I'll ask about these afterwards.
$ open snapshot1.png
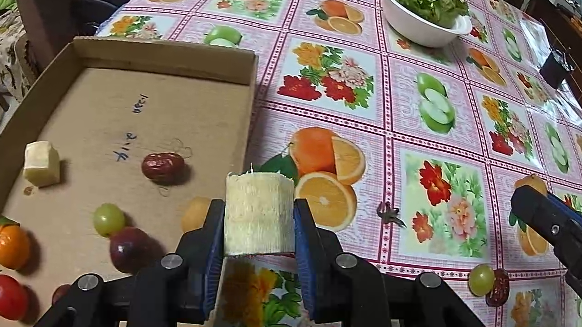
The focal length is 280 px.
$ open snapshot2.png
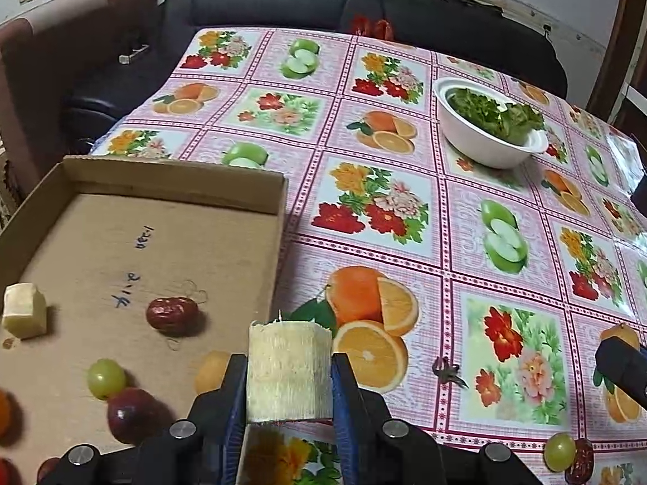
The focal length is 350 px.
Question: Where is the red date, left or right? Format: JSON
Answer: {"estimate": "left"}

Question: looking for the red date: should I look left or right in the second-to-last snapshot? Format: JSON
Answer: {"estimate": "left"}

